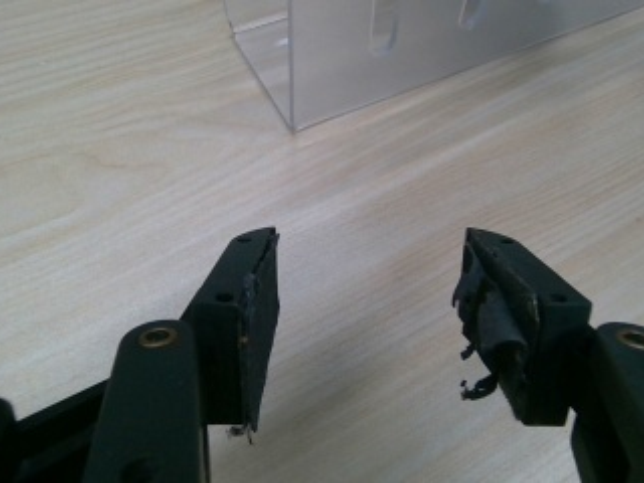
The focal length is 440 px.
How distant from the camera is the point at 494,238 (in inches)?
3.78

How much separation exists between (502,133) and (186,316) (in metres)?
0.15

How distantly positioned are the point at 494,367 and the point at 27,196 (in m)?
0.16

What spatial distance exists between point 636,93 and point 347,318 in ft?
0.56

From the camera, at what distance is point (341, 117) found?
176 millimetres

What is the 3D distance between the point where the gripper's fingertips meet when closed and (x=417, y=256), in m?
0.04

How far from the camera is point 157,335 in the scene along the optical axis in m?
0.07

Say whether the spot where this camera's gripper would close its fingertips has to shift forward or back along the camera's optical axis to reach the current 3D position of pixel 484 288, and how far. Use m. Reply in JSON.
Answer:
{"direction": "back", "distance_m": 0.021}

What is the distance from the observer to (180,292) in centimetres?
14.0

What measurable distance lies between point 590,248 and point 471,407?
0.245ft

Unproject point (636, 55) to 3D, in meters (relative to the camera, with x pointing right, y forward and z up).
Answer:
(0.150, 0.203, 0.089)

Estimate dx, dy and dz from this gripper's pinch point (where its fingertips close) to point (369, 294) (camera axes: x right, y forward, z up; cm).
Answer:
(0.3, 2.9, -1.0)

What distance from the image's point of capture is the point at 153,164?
0.16 m

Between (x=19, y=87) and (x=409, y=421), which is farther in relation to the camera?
(x=19, y=87)

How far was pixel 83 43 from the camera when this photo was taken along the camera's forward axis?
189mm

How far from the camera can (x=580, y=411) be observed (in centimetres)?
7.0

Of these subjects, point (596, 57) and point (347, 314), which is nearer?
point (347, 314)

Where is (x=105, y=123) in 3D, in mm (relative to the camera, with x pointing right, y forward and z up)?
(-83, 170, 45)

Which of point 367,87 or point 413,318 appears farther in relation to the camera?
point 367,87

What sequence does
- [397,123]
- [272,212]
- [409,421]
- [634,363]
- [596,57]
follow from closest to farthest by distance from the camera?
[634,363] < [409,421] < [272,212] < [397,123] < [596,57]

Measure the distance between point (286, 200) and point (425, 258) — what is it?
2.08 inches

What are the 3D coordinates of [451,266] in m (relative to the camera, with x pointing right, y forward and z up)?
(0.044, 0.148, -0.009)

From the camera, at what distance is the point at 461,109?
0.594 feet

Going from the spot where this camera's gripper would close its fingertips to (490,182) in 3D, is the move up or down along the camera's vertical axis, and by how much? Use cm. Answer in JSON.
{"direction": "up", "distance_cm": 3.0}

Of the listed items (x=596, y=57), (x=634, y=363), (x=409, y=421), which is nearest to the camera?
(x=634, y=363)

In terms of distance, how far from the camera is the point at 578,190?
0.17 metres

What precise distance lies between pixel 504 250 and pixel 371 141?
0.09 m
